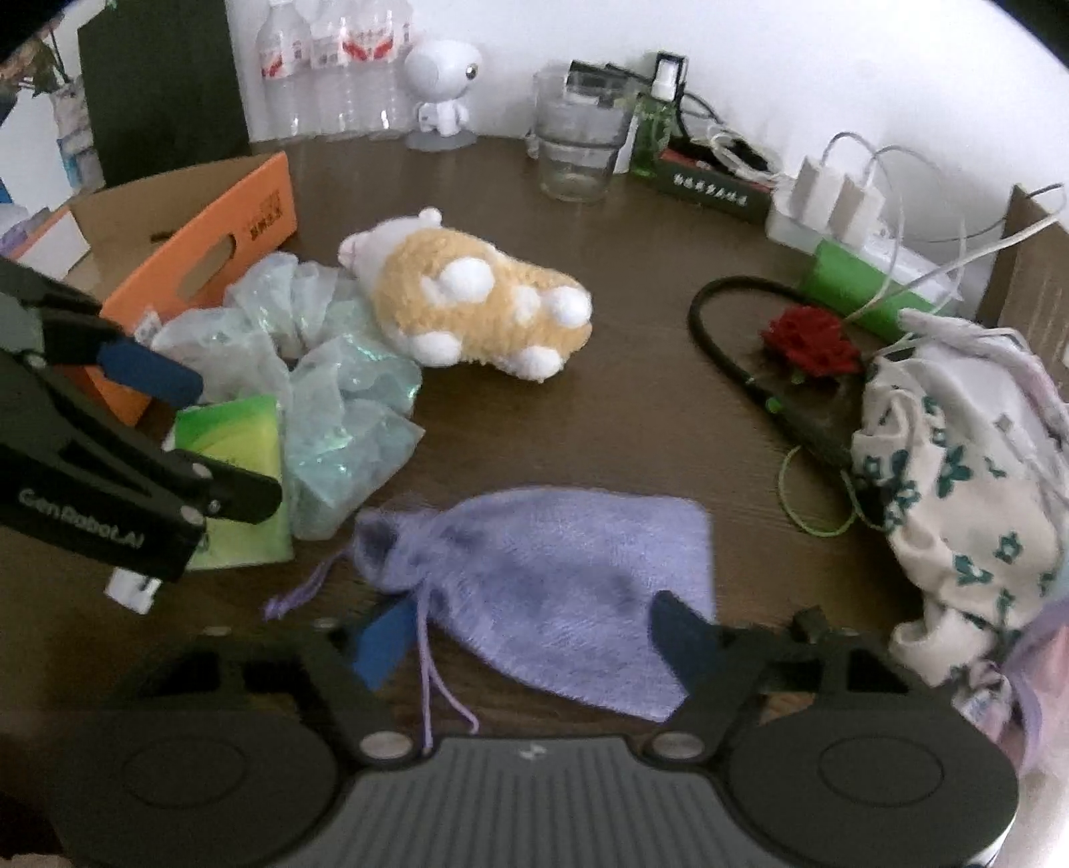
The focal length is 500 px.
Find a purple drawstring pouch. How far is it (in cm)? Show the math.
Pixel: (554, 581)
Opposite edges: (506, 675), (554, 487)
Size in pixels = √((554 - 506)² + (675 - 487)²) = 194 px
Actual size ≈ 7.0 cm
Depth = focal length · actual size / size in pixels = 500 · 7.0 / 194 = 18.0 cm
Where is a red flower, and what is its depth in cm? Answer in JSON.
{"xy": [806, 340], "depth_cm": 24.4}
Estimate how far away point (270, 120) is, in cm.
47.6
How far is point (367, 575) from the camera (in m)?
0.18
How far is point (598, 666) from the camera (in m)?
0.16
